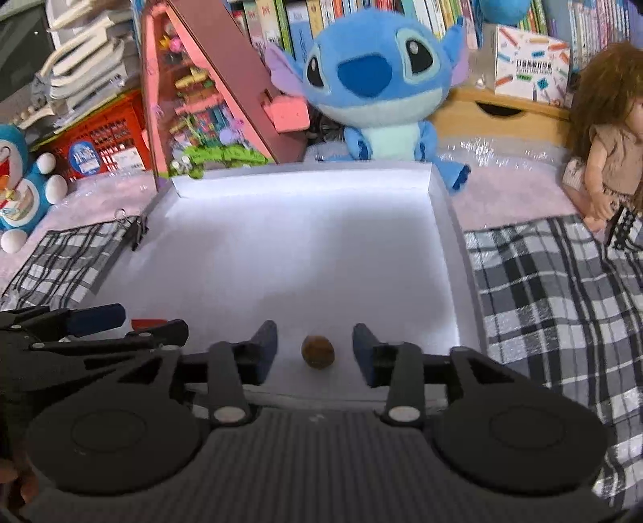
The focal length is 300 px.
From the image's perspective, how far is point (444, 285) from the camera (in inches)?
8.15

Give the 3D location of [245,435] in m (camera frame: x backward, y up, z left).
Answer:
(-0.049, -0.034, 0.014)

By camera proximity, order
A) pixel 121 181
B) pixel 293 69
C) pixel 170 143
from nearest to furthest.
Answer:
pixel 293 69, pixel 170 143, pixel 121 181

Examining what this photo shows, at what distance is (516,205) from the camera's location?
259 millimetres

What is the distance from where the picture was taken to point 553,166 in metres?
0.29

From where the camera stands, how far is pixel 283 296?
218mm

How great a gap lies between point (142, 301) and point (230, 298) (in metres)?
0.09

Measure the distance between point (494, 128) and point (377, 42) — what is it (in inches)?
8.27

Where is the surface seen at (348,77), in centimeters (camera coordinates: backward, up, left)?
(-22.0, 15.1, -2.5)

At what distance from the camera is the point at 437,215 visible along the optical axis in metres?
0.25

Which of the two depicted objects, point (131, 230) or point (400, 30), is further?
point (131, 230)

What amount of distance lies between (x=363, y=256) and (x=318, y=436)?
7.53 inches

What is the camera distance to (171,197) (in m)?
0.32

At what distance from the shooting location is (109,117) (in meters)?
0.34

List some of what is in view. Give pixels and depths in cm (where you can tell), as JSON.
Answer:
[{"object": "small brown ball", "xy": [318, 351], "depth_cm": 17.2}, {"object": "red crayon", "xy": [149, 323]}]

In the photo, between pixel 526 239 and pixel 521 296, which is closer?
pixel 521 296

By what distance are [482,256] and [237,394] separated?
22.2 cm

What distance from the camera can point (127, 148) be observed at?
391 millimetres
